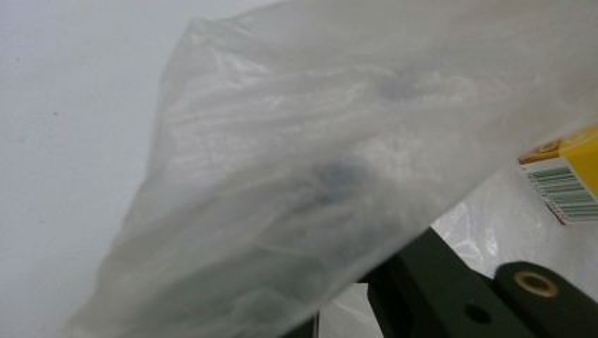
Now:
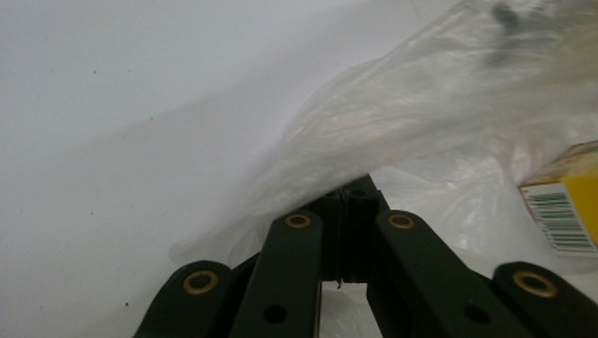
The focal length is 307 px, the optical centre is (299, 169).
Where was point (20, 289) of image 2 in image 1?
out of view
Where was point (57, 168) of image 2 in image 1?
out of view
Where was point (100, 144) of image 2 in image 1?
out of view
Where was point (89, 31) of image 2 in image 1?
out of view
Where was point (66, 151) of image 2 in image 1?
out of view
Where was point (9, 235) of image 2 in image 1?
out of view
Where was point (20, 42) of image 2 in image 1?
out of view
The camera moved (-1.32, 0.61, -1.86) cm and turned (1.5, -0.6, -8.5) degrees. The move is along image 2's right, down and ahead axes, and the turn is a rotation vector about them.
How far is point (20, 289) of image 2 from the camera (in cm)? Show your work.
Match in image 1: out of view, so can't triangulate
Depth ≈ 9.3 cm
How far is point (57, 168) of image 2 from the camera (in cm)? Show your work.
Match in image 1: out of view, so can't triangulate
Depth ≈ 10.2 cm
